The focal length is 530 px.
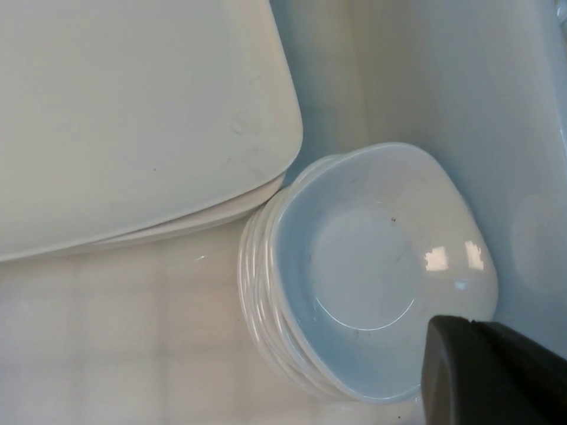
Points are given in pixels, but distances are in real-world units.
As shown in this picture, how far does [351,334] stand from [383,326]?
20 mm

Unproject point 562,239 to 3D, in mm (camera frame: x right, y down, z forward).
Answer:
(138, 13, 269)

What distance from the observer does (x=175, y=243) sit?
326 millimetres

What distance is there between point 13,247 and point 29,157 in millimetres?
47

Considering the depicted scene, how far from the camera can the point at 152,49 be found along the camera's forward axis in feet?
0.998

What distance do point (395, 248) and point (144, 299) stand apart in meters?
0.150

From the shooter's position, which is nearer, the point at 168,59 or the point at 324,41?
the point at 168,59

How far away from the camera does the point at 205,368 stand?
0.319m

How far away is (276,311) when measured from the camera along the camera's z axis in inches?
10.36

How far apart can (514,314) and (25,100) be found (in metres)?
0.286

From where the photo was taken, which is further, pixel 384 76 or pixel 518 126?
pixel 384 76

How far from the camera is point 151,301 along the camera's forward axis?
12.38 inches

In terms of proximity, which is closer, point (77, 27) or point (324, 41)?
point (77, 27)

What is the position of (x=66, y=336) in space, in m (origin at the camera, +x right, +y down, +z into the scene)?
(-0.121, 0.069, 0.294)

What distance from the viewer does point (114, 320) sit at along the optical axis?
305 mm

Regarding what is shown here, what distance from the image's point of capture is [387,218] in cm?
31.2

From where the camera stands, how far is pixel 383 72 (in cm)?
37.2

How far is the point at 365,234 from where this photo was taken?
30.9cm

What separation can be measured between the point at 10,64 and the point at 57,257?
0.106 metres

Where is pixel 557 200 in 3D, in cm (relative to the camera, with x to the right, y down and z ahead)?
(13.6, -0.6, 27.0)

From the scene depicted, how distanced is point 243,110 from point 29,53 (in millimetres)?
117
